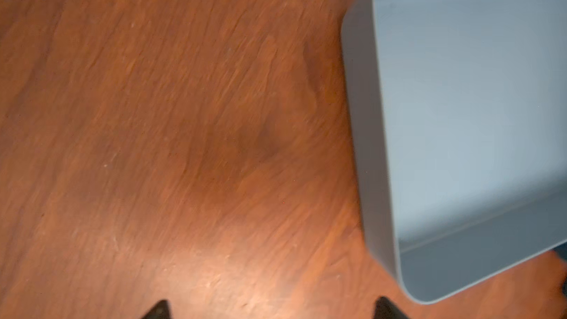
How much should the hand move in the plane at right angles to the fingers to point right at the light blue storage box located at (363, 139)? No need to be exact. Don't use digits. Right two inches / up one inch.
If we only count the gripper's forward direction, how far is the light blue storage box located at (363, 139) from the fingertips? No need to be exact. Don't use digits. Three inches.
